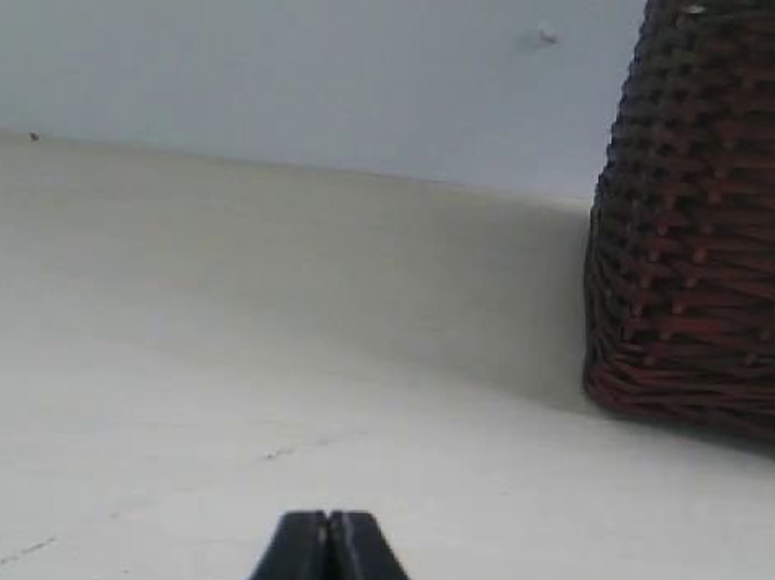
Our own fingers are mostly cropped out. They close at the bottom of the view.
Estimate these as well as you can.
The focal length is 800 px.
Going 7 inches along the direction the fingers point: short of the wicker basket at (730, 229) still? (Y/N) Y
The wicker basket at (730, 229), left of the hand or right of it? right
